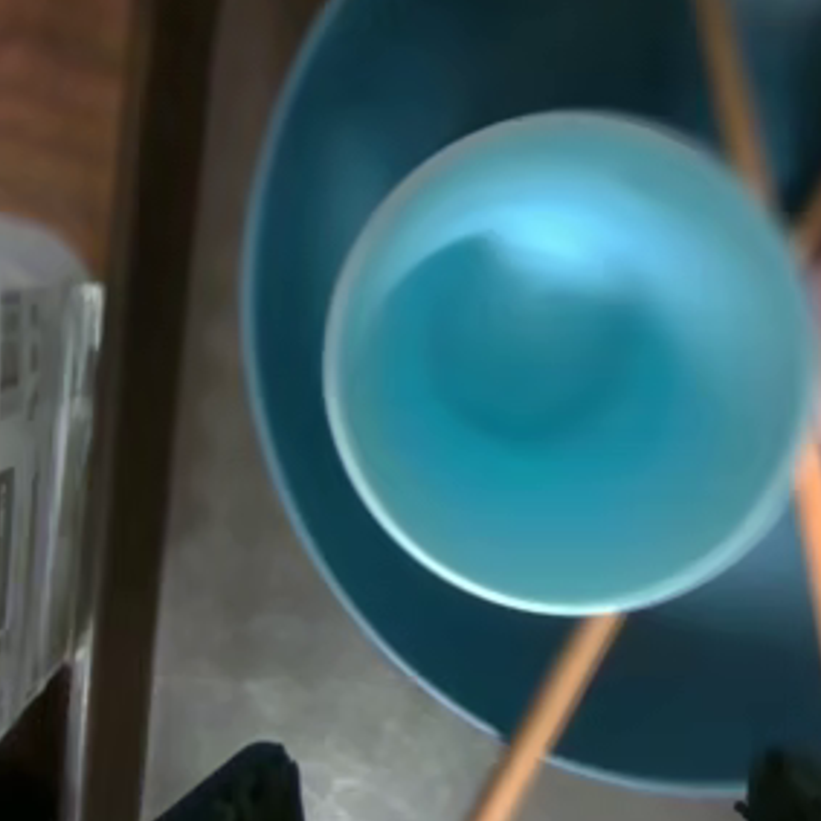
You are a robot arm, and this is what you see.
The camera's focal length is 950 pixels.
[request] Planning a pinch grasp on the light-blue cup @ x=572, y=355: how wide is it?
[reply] 7.6 cm
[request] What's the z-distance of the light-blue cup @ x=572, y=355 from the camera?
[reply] 22.4 cm
